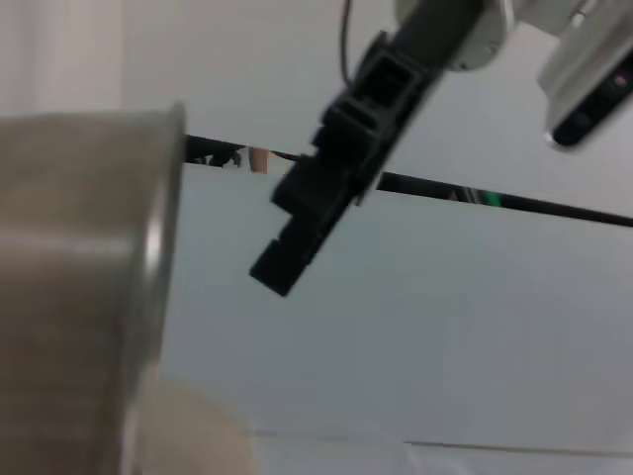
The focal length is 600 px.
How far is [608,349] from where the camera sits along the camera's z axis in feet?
2.263

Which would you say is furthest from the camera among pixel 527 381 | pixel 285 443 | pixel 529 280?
pixel 529 280

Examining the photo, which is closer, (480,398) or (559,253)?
(480,398)

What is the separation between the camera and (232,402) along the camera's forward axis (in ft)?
1.838

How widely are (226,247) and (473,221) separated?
13.57 inches

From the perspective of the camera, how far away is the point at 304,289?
0.682 metres

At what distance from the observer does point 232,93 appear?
0.768m

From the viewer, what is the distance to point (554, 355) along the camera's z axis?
679mm

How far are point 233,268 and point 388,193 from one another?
0.270 m

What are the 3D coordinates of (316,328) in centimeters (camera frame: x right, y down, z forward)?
(-0.7, 9.6, 64.5)

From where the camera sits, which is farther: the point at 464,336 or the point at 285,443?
the point at 464,336

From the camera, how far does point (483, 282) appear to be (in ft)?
2.440

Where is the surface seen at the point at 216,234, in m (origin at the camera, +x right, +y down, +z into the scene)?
(-0.128, -0.006, 0.718)

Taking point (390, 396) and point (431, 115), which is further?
point (431, 115)

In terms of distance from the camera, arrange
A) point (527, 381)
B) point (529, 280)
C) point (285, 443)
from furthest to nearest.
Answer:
point (529, 280) → point (527, 381) → point (285, 443)

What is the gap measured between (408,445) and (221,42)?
50.1 cm

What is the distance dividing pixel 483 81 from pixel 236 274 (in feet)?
1.314

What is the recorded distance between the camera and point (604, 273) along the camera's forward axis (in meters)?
0.770

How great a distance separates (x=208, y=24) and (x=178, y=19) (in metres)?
0.034

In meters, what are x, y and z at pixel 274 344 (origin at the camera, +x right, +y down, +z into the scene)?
(-0.050, 0.109, 0.618)

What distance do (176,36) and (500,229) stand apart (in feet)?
1.584

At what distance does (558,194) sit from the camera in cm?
89.6

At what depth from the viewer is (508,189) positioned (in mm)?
892
